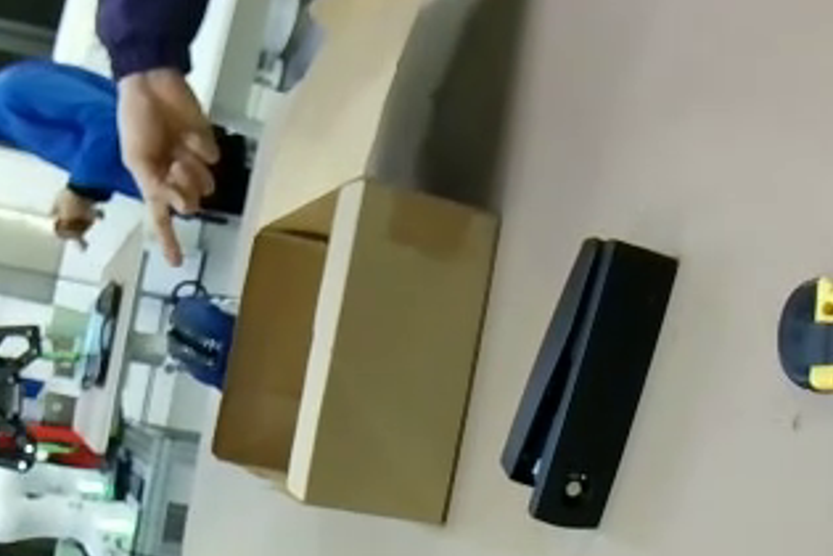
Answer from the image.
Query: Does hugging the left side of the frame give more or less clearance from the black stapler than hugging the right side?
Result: More
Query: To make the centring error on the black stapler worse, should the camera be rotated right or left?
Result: Left
